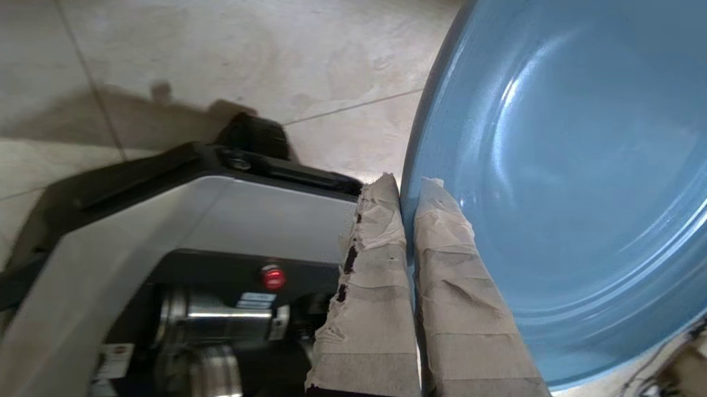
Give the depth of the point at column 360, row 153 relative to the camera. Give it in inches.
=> About 32.1 inches from the camera.
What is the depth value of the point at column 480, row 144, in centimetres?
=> Roughly 14.6 centimetres.
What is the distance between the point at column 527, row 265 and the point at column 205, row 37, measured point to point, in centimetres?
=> About 55.7 centimetres, straight-line.
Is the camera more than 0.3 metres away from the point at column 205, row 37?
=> yes
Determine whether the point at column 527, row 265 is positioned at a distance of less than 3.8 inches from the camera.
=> no
